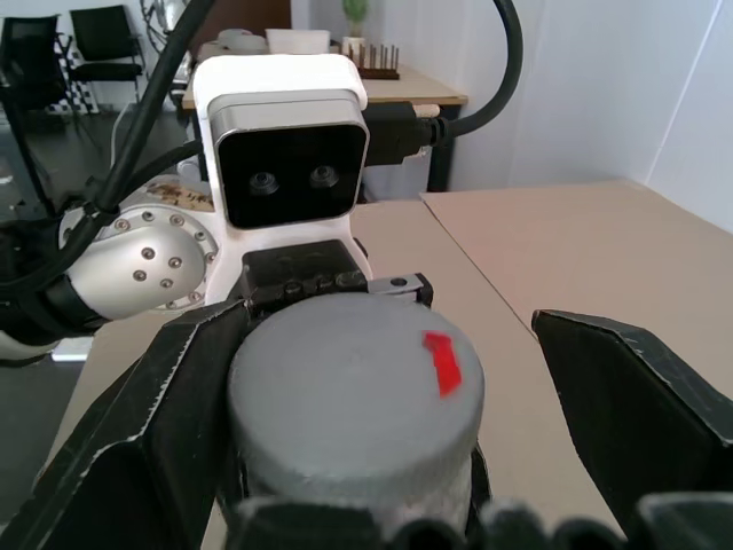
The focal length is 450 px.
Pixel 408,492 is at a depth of 70mm.
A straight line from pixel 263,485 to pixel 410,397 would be 28mm long.
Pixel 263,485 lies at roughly 74mm from the camera.
